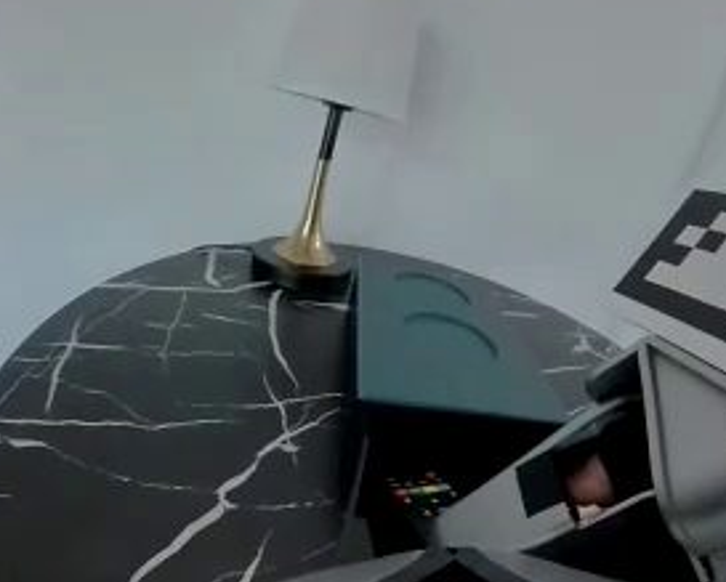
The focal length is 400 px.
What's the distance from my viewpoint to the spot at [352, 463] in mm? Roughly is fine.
231 millimeters

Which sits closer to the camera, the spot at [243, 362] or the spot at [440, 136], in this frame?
The spot at [243, 362]

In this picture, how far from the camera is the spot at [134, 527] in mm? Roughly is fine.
187 millimeters

